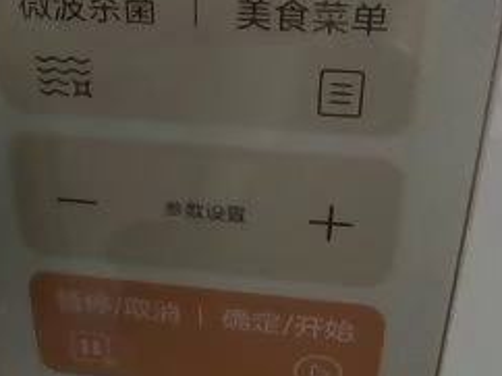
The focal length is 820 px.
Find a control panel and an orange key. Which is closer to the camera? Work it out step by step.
Control panel: pixel (208, 65), depth ≈ 11.0 cm
Orange key: pixel (208, 345), depth ≈ 13.7 cm
Compare the depths: 11.0 < 13.7
Closer to the camera: control panel
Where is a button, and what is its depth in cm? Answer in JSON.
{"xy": [289, 354], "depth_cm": 13.4}
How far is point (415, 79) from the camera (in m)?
0.11
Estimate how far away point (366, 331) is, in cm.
12.9
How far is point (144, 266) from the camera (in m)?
0.13
